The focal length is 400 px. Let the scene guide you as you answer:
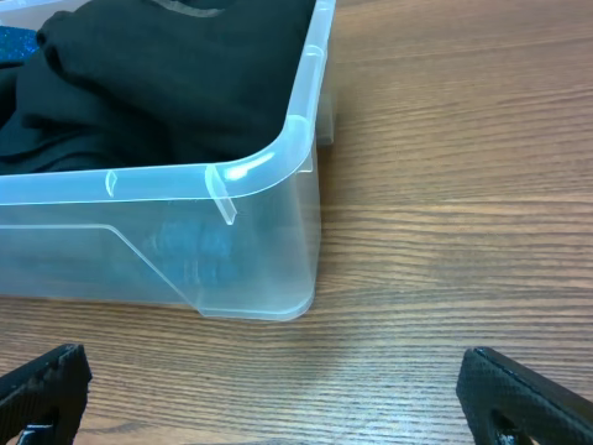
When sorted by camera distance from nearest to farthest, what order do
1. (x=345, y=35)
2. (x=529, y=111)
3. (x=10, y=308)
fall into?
(x=10, y=308), (x=529, y=111), (x=345, y=35)

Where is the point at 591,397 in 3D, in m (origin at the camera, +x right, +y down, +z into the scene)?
(0.139, 0.082, 0.196)

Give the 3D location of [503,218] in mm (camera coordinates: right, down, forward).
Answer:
(136, -3, 272)

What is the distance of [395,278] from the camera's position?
0.837 feet

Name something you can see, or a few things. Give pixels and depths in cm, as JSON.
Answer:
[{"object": "black garment", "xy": [155, 87], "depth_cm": 19.1}]

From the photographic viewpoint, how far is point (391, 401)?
20.8cm

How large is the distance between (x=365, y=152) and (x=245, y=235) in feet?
0.636

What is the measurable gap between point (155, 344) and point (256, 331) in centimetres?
6.7

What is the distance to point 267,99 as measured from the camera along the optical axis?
0.653ft

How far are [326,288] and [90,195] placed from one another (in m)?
0.155

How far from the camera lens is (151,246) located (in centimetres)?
19.2

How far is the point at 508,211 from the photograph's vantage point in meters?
0.275

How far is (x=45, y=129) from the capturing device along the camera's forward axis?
0.211 meters

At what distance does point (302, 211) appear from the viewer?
0.186 meters

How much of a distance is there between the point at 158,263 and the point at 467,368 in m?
0.160

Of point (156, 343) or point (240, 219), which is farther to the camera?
point (156, 343)

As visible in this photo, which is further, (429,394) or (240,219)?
(429,394)

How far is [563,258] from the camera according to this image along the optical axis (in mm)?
246
